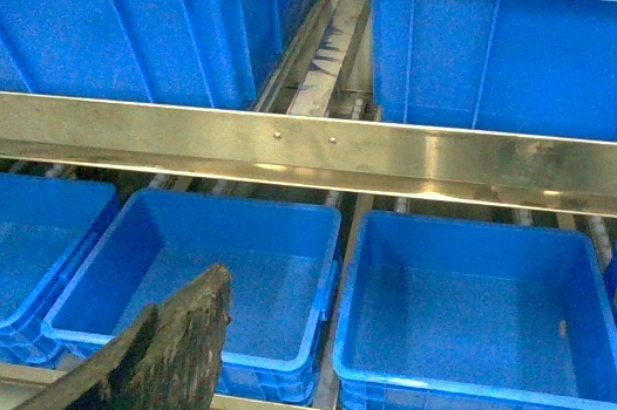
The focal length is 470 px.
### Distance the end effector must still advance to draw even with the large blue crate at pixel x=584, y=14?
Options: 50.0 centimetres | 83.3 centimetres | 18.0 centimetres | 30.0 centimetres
30.0 centimetres

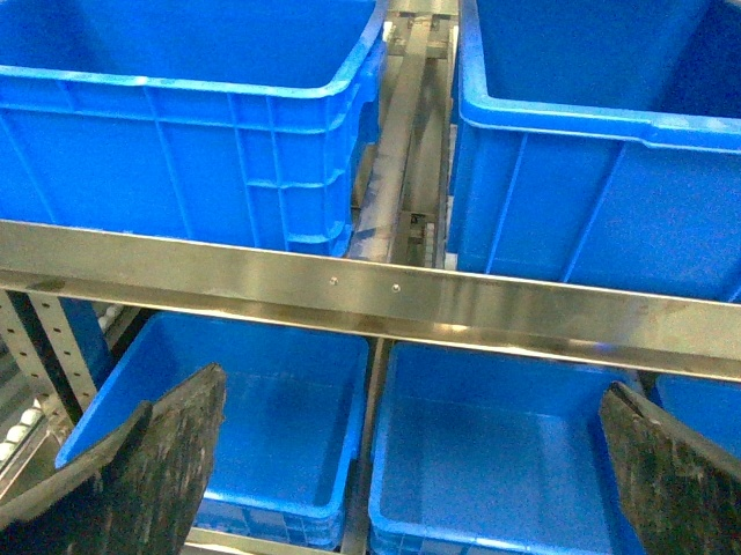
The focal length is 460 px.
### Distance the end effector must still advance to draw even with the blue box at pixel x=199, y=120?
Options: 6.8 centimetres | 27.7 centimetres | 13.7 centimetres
27.7 centimetres

